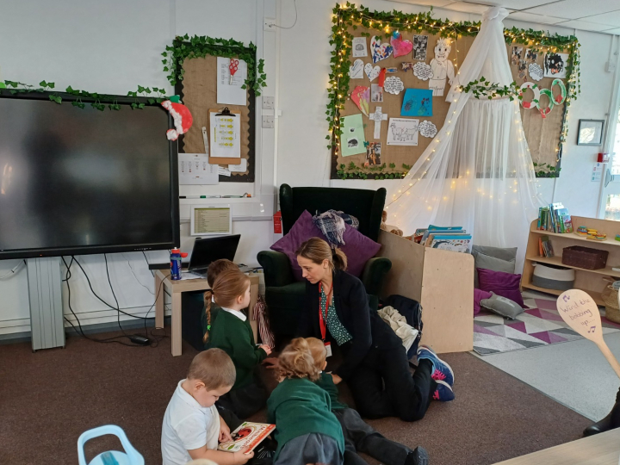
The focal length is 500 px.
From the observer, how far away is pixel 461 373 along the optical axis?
3.09 meters

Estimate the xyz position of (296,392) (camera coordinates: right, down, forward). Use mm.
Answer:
(-50, 594, 1854)

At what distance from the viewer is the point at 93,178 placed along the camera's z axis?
126 inches

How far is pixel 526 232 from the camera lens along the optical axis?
5027 millimetres

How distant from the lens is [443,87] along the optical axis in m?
4.63

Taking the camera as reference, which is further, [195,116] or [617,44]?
[617,44]

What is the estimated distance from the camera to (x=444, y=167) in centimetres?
459

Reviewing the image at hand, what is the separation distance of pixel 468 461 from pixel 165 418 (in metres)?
1.32

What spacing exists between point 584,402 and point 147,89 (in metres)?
3.29

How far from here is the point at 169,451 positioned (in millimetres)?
1798

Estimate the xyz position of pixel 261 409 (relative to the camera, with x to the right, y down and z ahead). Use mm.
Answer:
(-254, 922, 2595)

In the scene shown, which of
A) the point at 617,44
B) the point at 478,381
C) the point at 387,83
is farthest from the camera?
the point at 617,44

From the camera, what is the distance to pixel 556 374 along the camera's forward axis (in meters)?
3.14

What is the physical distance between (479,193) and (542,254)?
0.95 metres

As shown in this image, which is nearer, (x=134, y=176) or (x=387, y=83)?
(x=134, y=176)

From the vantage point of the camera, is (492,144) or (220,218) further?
(492,144)

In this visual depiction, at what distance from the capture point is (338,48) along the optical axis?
4.15 m

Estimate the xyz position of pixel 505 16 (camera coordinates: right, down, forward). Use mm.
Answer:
(1773, -1954, 4561)

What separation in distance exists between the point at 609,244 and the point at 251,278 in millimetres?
3232

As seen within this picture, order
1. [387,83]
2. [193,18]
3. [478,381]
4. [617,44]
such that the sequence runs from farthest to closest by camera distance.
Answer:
[617,44] > [387,83] > [193,18] > [478,381]

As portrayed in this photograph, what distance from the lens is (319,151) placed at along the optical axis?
425 centimetres

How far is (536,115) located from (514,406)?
3.46 meters

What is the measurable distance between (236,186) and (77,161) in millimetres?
1208
